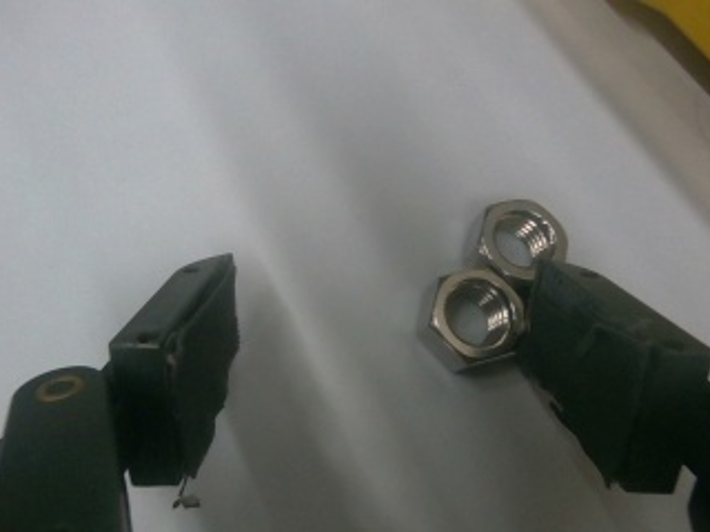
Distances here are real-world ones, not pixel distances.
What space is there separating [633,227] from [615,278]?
0.054 ft

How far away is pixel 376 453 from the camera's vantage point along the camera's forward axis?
107 mm

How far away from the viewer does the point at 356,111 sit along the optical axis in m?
0.135

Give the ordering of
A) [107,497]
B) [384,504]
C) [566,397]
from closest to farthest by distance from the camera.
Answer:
[107,497], [566,397], [384,504]

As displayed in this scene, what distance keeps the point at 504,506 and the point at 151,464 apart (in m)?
0.077

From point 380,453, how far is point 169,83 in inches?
4.36

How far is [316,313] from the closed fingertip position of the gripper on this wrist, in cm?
1.4

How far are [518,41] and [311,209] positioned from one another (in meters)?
0.086

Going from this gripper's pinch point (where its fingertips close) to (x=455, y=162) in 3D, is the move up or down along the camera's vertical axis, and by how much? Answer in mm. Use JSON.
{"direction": "up", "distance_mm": 35}

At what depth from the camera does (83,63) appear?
0.130 metres

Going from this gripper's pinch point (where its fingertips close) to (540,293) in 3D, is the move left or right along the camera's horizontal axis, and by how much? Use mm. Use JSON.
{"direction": "right", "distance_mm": 31}

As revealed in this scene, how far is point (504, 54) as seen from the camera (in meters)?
0.147

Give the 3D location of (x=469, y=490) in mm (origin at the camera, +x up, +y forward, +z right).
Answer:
(-49, 107, 25)

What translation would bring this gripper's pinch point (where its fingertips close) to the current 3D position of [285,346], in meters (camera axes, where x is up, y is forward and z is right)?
(-0.012, -0.001, -0.020)

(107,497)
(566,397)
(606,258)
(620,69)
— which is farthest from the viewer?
(620,69)

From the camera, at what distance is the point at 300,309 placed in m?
0.115

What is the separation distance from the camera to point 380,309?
11.7cm

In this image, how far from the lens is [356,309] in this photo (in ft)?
0.383

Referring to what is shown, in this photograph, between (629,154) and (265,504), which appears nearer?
(265,504)

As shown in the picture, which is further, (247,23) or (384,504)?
(247,23)

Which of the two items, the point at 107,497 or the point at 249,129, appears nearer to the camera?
the point at 107,497

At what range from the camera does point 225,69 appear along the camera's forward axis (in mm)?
134

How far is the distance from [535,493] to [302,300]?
6.8cm

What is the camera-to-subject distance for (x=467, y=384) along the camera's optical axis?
114mm

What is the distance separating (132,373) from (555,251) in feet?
0.310

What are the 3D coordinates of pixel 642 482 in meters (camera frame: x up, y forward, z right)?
(-0.031, 0.071, 0.041)

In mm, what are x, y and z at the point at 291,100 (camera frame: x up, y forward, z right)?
(46, 133, -18)
